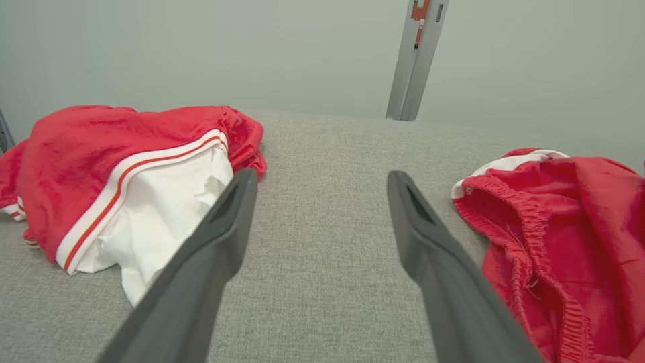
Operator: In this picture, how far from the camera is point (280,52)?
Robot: 0.694 m
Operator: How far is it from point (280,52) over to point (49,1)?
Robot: 0.491 m
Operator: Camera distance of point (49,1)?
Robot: 0.620 m
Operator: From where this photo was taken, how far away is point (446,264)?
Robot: 0.075 m
